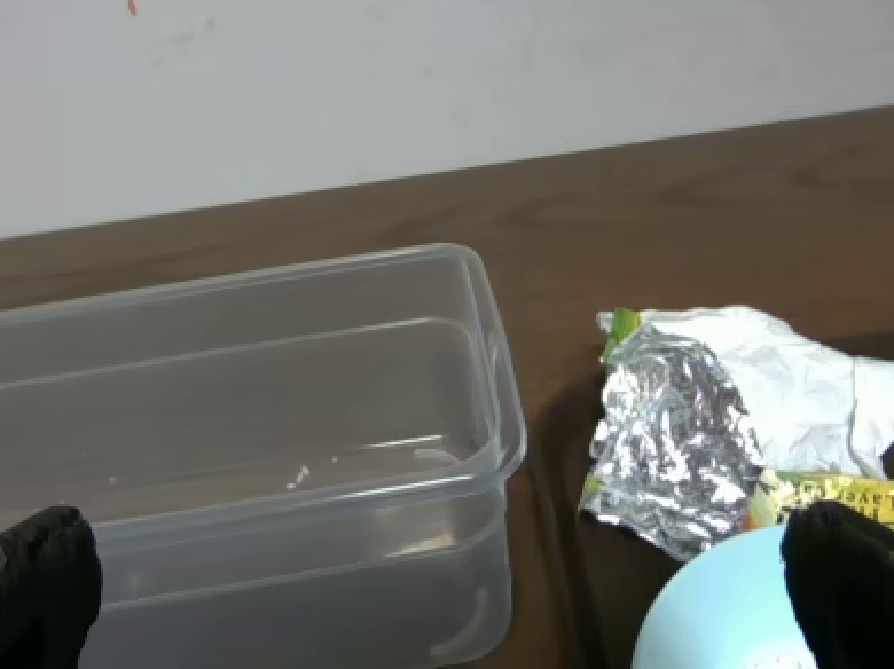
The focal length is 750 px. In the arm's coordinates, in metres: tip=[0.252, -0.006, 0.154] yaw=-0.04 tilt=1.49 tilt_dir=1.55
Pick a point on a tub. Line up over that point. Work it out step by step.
Tub: at (113, 443)
Spot straight below the gripper: below the image
Error right in the image ≈ -0.170 m
Error up in the image ≈ 0.190 m
Image right, in the arm's axes = (cos(yaw), sin(yaw)) = (cos(-0.04), sin(-0.04)) = (0.999, -0.040)
Image up, in the arm's axes = (-sin(yaw), cos(yaw)) = (0.040, 0.999)
Move = error right * image right + error up * image up = -0.170 * (0.999, -0.040) + 0.190 * (0.040, 0.999) = (-0.162, 0.197) m
New position = tip + move = (0.252, -0.006) + (-0.162, 0.197) = (0.090, 0.191) m
Length of the move = sqrt((-0.162)^2 + 0.197^2) = 0.255 m
Lined up before the move (within 0.02 m)? 0.255 >= 0.02, so no
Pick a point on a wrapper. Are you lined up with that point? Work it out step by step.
Wrapper: at (707, 443)
Spot straight below the gripper: below the image
Error right in the image ≈ 0.089 m
Error up in the image ≈ 0.153 m
Image right, in the arm's axes = (cos(yaw), sin(yaw)) = (cos(-0.04), sin(-0.04)) = (0.999, -0.040)
Image up, in the arm's axes = (-sin(yaw), cos(yaw)) = (0.040, 0.999)
Move = error right * image right + error up * image up = 0.089 * (0.999, -0.040) + 0.153 * (0.040, 0.999) = (0.095, 0.149) m
New position = tip + move = (0.252, -0.006) + (0.095, 0.149) = (0.347, 0.143) m
Length of the move = sqrt(0.095^2 + 0.149^2) = 0.177 m
Lined up (within 0.02 m)? 0.177 >= 0.02, so no
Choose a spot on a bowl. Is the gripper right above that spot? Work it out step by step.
Bowl: at (775, 624)
Spot straight below the gripper: below the image
Error right in the image ≈ 0.088 m
Error up in the image ≈ 0.077 m
Image right, in the arm's axes = (cos(yaw), sin(yaw)) = (cos(-0.04), sin(-0.04)) = (0.999, -0.040)
Image up, in the arm's axes = (-sin(yaw), cos(yaw)) = (0.040, 0.999)
Move = error right * image right + error up * image up = 0.088 * (0.999, -0.040) + 0.077 * (0.040, 0.999) = (0.091, 0.073) m
New position = tip + move = (0.252, -0.006) + (0.091, 0.073) = (0.343, 0.067) m
Length of the move = sqrt(0.091^2 + 0.073^2) = 0.117 m
Lined up (within 0.02 m)? 0.117 >= 0.02, so no
